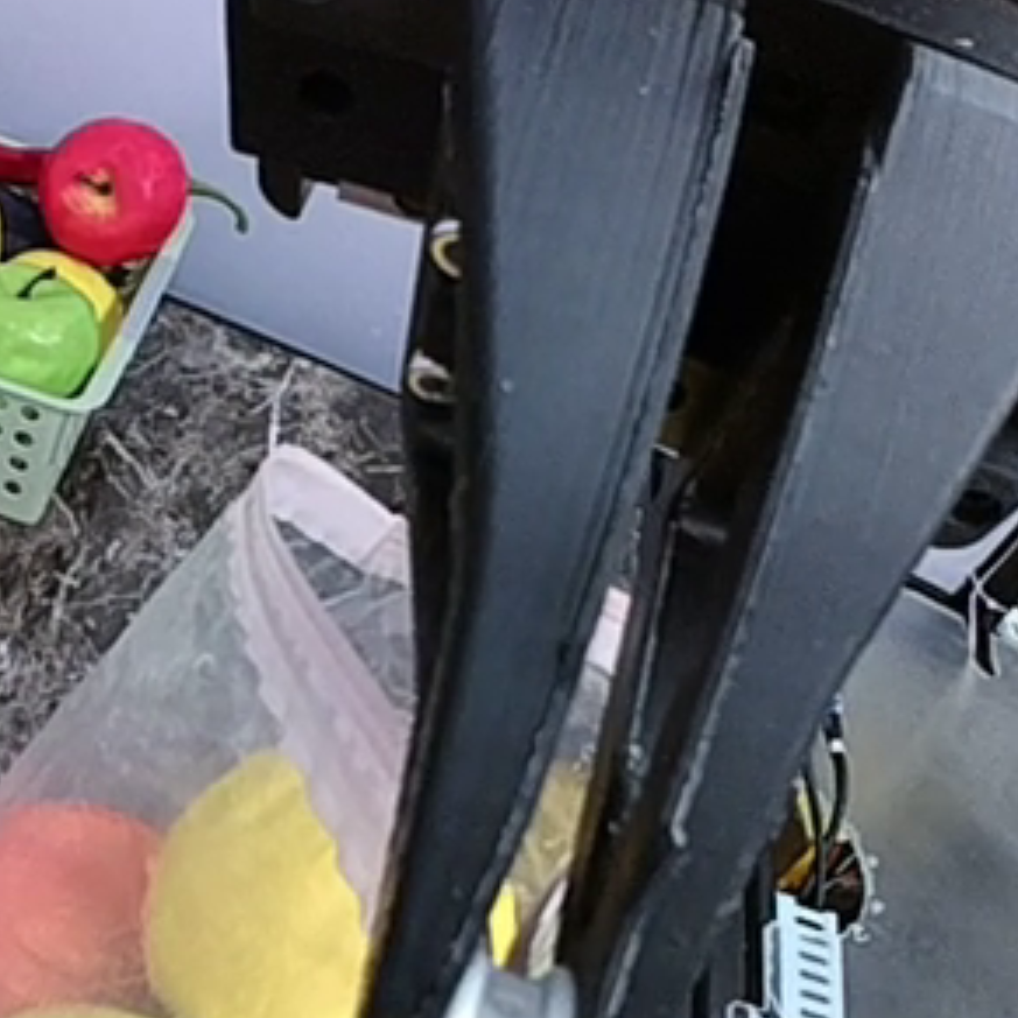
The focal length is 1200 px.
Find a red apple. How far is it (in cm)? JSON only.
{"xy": [113, 183], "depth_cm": 55.8}
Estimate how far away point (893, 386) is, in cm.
7.3
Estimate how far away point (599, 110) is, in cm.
7.5
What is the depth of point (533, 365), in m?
0.075
